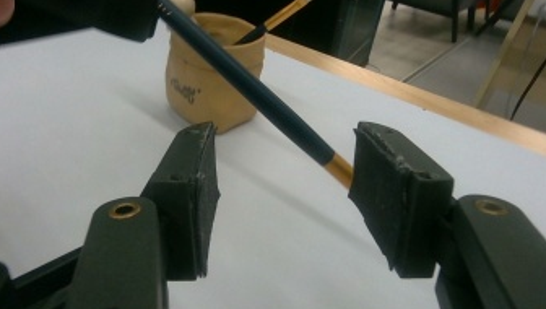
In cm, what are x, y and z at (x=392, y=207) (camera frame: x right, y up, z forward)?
(2.8, -1.2, 8.3)

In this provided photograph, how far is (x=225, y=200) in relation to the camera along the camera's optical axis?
0.237 meters

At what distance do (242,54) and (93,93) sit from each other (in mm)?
163

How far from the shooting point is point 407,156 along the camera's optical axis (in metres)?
0.083

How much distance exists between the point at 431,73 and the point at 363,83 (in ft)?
7.191

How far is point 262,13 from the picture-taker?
1.385 meters

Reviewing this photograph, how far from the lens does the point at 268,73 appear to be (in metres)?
0.408

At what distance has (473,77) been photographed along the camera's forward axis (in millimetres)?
2417

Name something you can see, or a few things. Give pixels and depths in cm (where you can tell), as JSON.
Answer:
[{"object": "dark blue pencil", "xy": [267, 100], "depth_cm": 12.0}, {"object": "tan cup", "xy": [212, 75]}]

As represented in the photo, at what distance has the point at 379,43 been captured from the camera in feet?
9.247

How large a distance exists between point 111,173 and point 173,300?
0.364ft

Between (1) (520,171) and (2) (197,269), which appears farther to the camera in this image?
(1) (520,171)

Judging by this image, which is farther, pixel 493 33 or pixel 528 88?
pixel 493 33

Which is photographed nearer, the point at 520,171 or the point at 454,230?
the point at 454,230

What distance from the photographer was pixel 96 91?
330 mm

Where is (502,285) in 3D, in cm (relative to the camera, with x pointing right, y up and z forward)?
(3.4, -1.9, 5.3)

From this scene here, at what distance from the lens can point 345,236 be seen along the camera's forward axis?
22.5 centimetres

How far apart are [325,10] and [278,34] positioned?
210 mm
